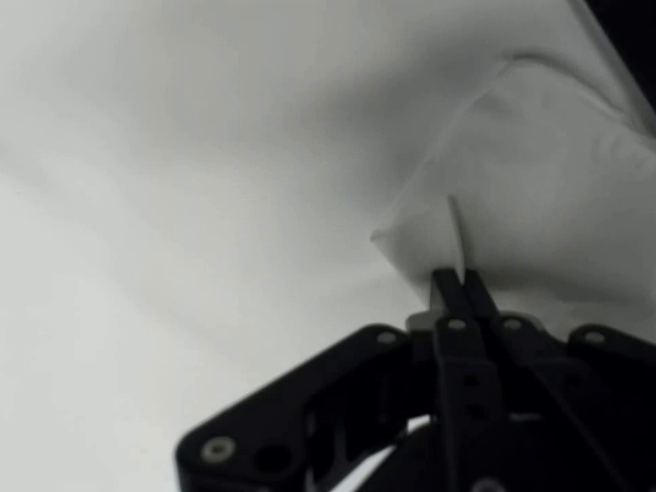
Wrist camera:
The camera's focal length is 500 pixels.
> what depth is pixel 251,341 at
Roughly is fine.
196 millimeters
> what is distance of the white paper towel at 585,184 to the camera
Roughly is fine.
159 millimeters
> Estimate how far from the lens pixel 547,88 is. Roughly is fine.
155 millimeters
> Camera distance of pixel 199,376? Roughly is fine.
203 millimeters
> I'd like the distance from the camera to pixel 526,21. Roughly is fine.
152 millimeters
> How far away from the viewer does pixel 59,289 sit? Roughly is fine.
199 millimeters
